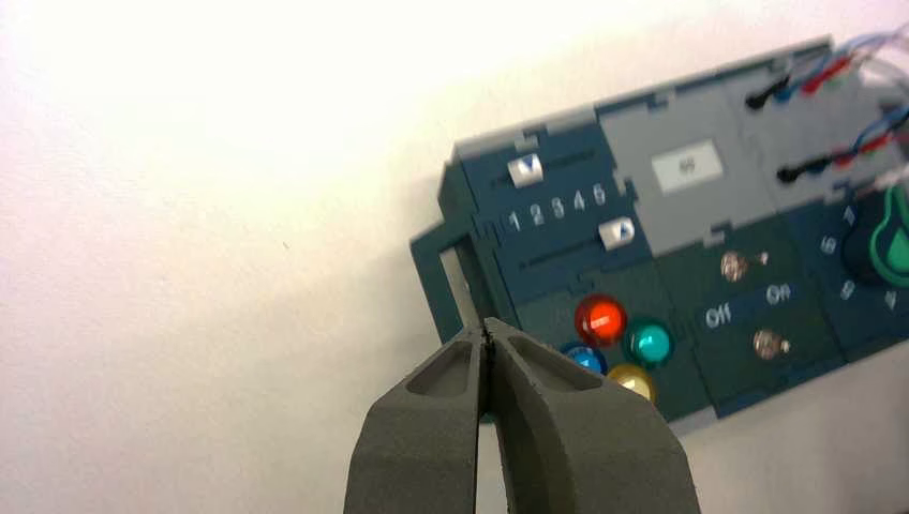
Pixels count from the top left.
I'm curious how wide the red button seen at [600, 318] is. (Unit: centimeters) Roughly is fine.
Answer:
3 cm
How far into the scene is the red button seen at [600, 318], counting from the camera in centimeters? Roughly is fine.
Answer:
28 cm
